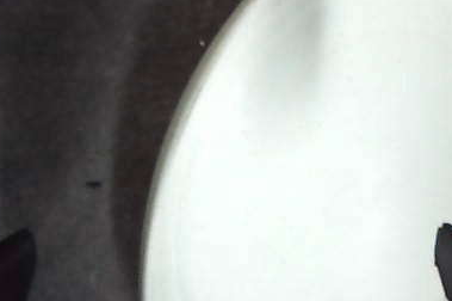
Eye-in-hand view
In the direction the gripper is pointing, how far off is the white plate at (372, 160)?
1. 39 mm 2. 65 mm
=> 2
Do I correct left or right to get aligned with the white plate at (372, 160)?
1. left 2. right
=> 2
